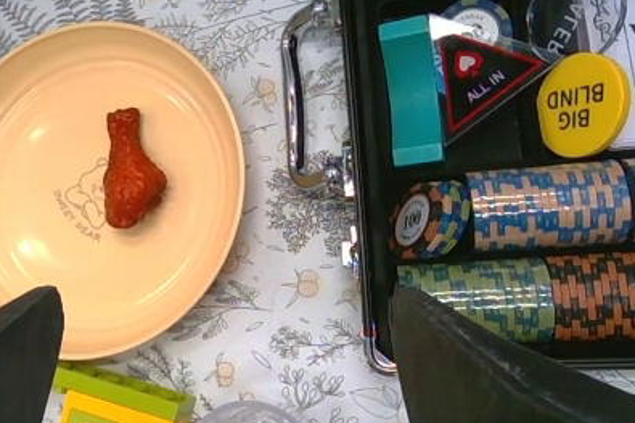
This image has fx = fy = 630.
Input: If someone said the camera shows the red-edged black triangle on the gripper's left, would you agree or disagree?
Output: Disagree
Input: Horizontally in the camera view, the space between the yellow disc and the red-edged black triangle lies on which side of the red-edged black triangle, left or right?
Output: Right
Input: Could a small rightward step, from the camera's view, help line the gripper up with the yellow disc?
Output: Yes
Input: Suppose someone pokes the black case at column 507, row 140 so it slides right in the picture; does it go toward the centre or away from the centre of the frame?
Output: Away from the centre
Input: Does the part of the black case at column 507, row 140 fall inside the left half of the frame?
Output: No
